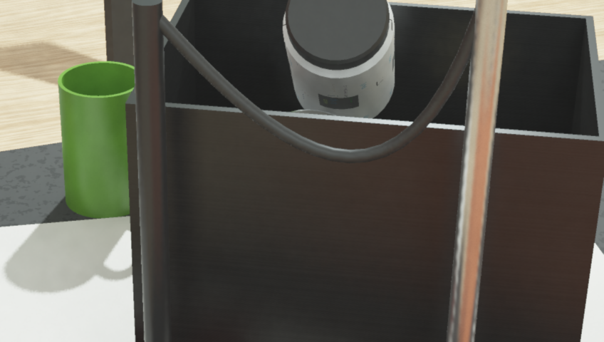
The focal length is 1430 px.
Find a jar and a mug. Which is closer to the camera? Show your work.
Jar: pixel (341, 55), depth ≈ 93.1 cm
Mug: pixel (95, 137), depth ≈ 117.0 cm
Compare the depths: 93.1 < 117.0
Closer to the camera: jar
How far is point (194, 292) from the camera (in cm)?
96.2
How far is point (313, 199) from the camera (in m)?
0.916
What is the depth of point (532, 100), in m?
1.076
